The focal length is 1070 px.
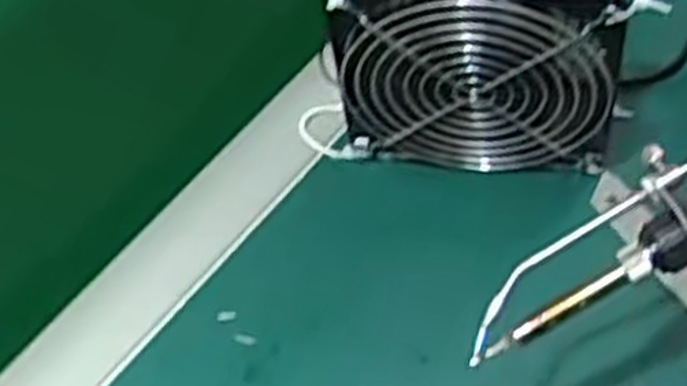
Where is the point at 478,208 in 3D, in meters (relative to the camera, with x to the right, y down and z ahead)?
(0.062, 0.007, 0.490)

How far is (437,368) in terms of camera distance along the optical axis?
0.452 m

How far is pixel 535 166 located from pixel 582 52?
0.269ft

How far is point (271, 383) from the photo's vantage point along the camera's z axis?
463 mm

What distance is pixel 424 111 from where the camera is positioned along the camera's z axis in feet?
1.535

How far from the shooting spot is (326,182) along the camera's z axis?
51.1 centimetres

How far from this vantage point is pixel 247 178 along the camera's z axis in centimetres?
51.7

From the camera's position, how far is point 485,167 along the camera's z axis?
49.9 centimetres

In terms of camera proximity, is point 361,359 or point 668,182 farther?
point 361,359

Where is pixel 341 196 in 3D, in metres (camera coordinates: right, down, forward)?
(-0.001, 0.002, 0.506)

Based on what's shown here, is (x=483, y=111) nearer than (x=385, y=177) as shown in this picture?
Yes

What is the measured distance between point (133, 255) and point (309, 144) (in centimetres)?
9.8

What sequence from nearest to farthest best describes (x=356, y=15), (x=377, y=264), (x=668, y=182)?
(x=668, y=182), (x=356, y=15), (x=377, y=264)

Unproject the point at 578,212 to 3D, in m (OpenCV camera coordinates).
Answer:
(0.106, 0.009, 0.482)

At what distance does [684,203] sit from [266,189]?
22.1cm

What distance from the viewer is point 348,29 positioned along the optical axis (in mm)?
433

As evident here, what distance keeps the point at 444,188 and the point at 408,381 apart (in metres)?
0.097

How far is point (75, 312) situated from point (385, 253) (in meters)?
0.143

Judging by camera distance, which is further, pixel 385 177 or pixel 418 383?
pixel 385 177

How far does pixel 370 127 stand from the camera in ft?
1.608

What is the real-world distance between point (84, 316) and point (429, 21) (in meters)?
0.208

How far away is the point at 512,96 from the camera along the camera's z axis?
450mm

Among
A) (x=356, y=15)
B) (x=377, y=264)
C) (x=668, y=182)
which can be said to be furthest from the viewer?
(x=377, y=264)
